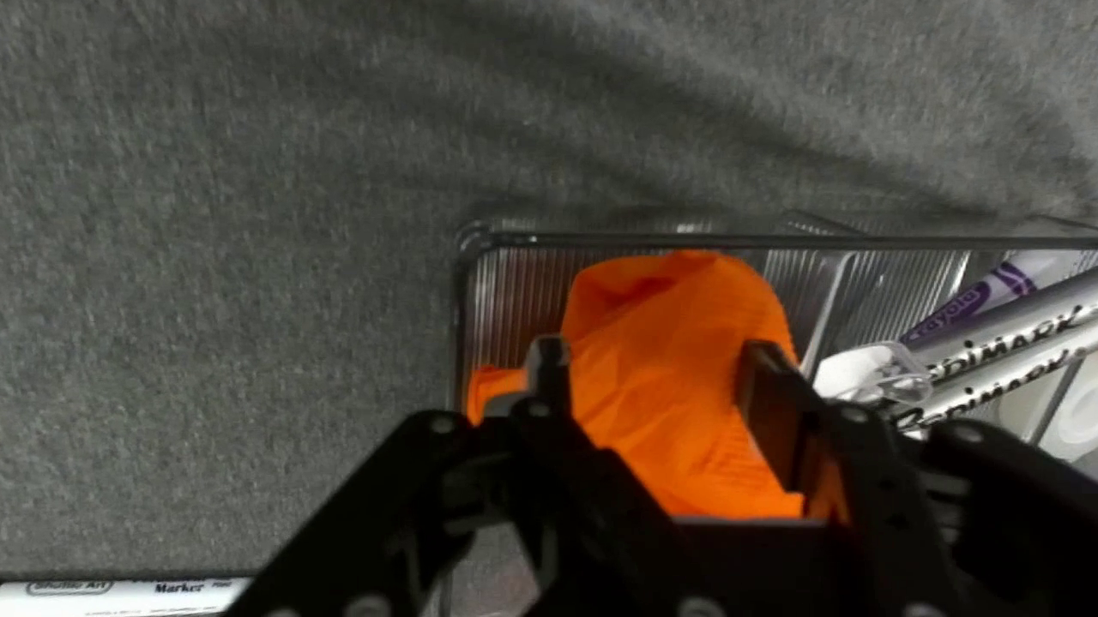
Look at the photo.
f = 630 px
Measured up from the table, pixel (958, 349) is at 2 inches.
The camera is 7 inches above the table.
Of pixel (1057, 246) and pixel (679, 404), pixel (679, 404) is higher.
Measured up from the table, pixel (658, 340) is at 2 inches.
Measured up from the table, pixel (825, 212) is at 0 inches.
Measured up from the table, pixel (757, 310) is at 2 inches.
